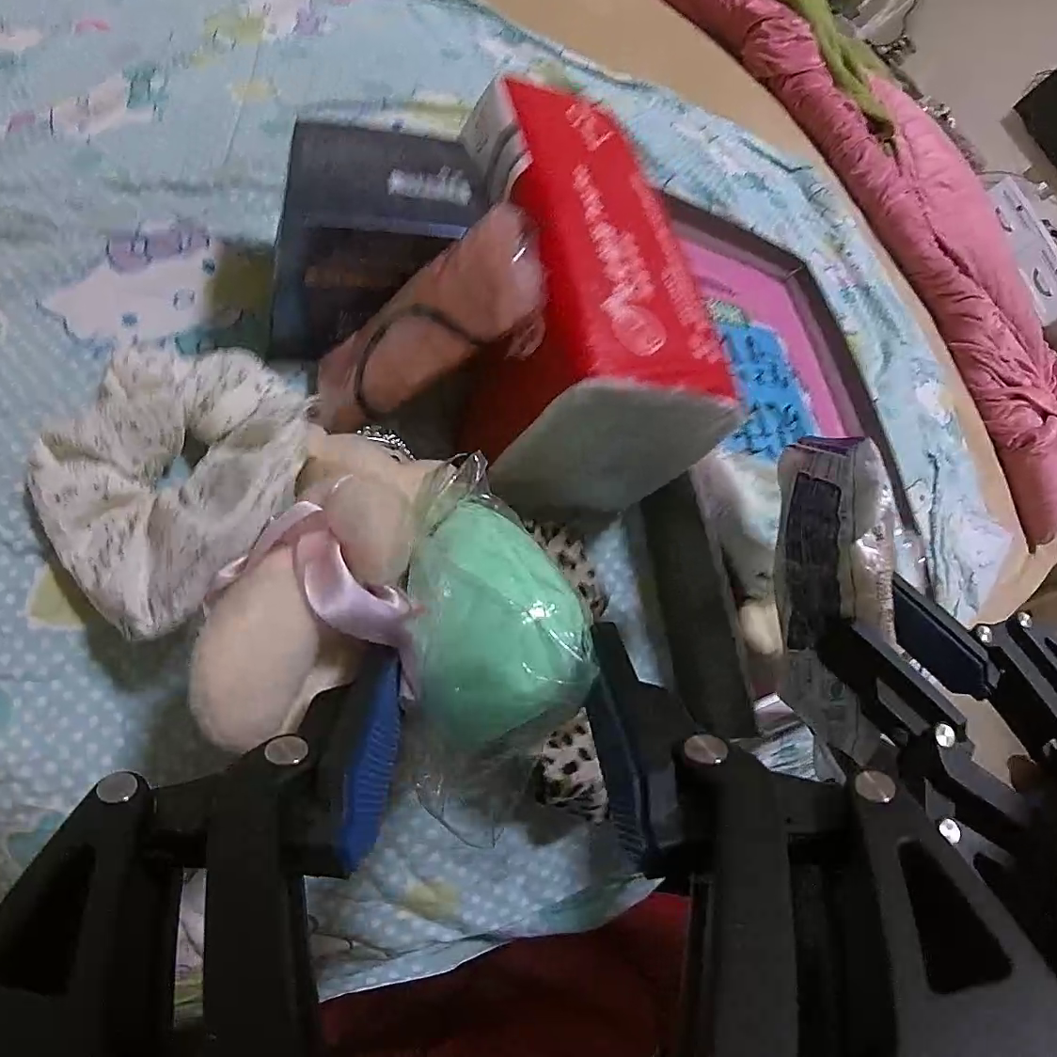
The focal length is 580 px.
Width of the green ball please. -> 0.035 meters
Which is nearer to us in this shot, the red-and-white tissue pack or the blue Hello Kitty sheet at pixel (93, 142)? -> the red-and-white tissue pack
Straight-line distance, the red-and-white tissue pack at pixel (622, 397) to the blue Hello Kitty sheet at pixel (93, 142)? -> 0.286 meters
